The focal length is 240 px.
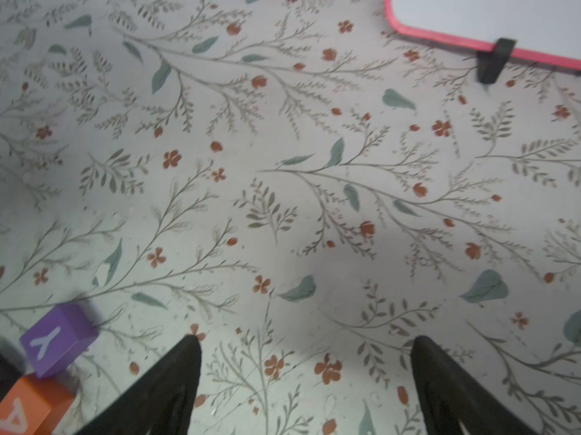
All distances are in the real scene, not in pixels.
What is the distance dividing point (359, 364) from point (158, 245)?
0.17 m

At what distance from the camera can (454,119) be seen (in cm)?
20.5

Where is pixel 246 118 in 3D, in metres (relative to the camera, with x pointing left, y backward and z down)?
(0.040, -0.225, -0.085)

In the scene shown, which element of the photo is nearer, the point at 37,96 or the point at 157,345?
the point at 157,345

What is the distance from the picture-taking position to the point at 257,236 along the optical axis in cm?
19.1

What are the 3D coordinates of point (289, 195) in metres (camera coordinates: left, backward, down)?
(0.000, -0.199, -0.017)

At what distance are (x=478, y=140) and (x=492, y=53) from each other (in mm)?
69

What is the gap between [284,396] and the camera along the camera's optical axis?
0.519 ft

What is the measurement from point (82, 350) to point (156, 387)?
15.2 centimetres

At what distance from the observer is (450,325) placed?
0.524 ft

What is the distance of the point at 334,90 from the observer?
226mm

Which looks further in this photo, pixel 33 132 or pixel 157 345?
pixel 33 132

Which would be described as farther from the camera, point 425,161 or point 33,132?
point 33,132

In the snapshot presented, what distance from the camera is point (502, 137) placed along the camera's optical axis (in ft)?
0.64

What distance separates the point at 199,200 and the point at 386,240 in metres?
0.15

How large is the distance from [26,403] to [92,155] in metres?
0.17

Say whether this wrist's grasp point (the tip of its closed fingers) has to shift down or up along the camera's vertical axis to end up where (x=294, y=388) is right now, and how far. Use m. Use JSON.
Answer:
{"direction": "down", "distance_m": 0.053}

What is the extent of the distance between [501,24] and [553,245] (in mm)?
170

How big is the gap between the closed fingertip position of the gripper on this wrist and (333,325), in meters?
0.08

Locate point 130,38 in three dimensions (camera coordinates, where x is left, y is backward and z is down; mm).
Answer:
(169, -269, -178)

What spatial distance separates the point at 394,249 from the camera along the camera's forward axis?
0.585 ft

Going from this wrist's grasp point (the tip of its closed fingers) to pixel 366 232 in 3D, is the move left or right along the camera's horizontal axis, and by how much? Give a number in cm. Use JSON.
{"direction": "right", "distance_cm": 5.2}

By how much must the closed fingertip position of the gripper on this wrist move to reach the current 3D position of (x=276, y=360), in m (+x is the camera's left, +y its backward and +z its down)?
(0.016, -0.069, 0.040)

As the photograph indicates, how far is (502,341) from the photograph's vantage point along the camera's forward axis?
0.15m

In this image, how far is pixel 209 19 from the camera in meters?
0.27
